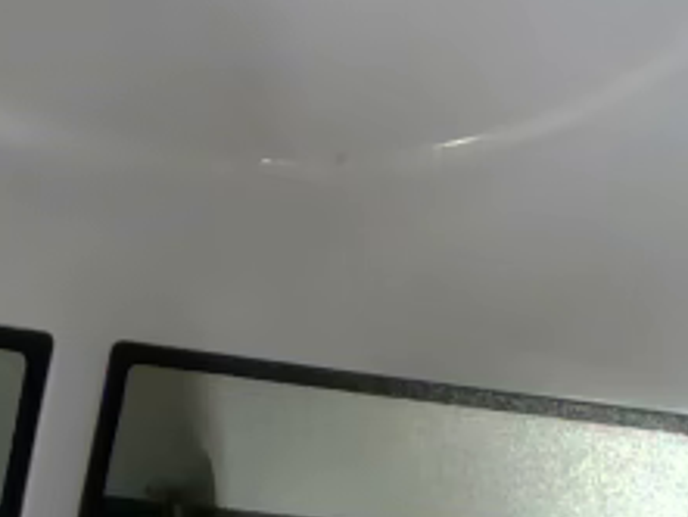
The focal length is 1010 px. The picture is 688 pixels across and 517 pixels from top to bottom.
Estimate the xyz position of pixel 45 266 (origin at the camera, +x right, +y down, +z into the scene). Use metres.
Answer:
(-0.027, 0.001, 0.089)

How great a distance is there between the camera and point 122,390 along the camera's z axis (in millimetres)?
94

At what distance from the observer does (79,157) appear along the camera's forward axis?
0.089 metres

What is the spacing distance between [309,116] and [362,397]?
0.093ft

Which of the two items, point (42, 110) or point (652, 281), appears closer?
point (42, 110)

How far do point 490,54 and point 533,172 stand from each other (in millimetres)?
13

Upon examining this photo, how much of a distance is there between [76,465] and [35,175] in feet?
0.091

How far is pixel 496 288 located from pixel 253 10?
0.122 ft

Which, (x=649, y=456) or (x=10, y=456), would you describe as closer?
(x=10, y=456)

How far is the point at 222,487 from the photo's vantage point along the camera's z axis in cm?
9.9

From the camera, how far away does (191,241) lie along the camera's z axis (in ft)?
0.308

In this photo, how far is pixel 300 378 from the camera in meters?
0.100

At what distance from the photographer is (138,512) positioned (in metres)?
0.097

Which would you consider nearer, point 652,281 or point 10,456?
point 10,456

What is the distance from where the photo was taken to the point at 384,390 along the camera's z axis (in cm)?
10.3

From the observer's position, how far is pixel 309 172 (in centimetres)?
9.7

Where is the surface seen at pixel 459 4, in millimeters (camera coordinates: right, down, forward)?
(11, -25, 100)

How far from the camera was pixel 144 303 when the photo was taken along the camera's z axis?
93 mm

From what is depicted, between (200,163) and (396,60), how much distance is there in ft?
0.071

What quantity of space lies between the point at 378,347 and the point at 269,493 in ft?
0.059

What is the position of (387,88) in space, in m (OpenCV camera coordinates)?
(0.004, -0.016, 0.098)
